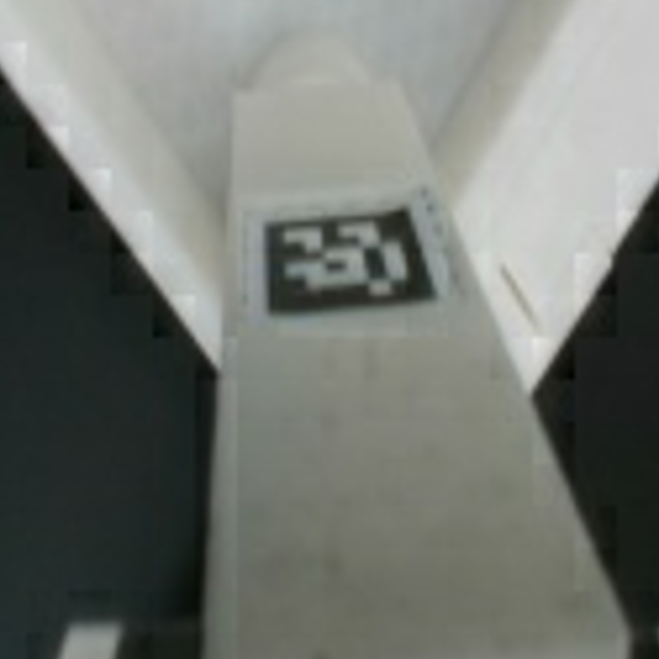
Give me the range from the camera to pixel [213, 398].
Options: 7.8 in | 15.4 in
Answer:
7.8 in
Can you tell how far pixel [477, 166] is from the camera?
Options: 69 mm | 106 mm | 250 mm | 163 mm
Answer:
163 mm
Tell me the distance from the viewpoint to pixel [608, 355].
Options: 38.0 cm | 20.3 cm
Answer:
20.3 cm
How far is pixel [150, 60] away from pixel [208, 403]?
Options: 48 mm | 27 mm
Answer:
48 mm
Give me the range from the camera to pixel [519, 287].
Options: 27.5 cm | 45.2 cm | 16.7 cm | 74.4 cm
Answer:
16.7 cm
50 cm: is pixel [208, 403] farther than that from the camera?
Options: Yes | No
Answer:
No
